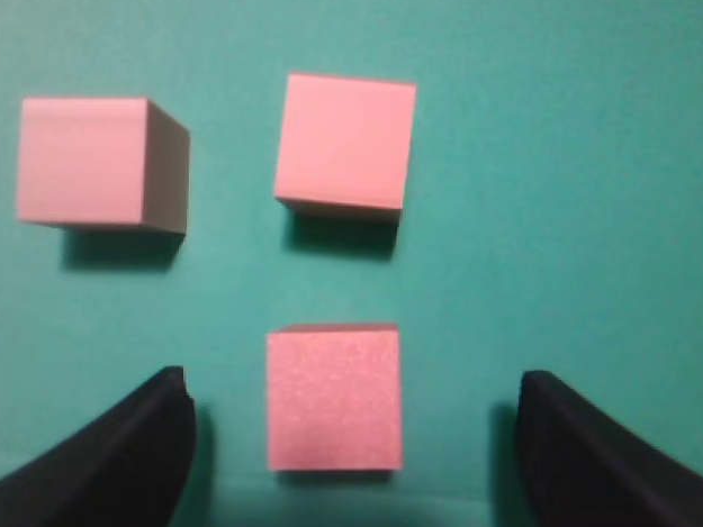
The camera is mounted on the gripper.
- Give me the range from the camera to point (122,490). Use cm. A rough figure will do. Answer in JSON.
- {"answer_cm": 7}
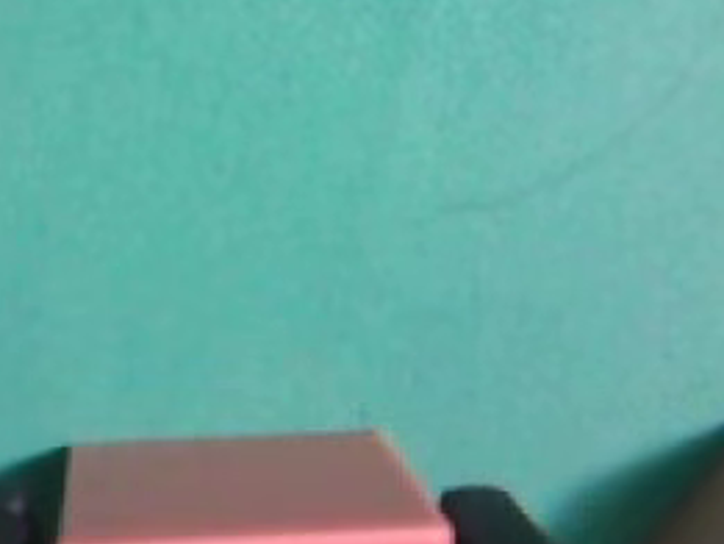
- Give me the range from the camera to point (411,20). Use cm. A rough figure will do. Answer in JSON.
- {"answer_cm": 13}
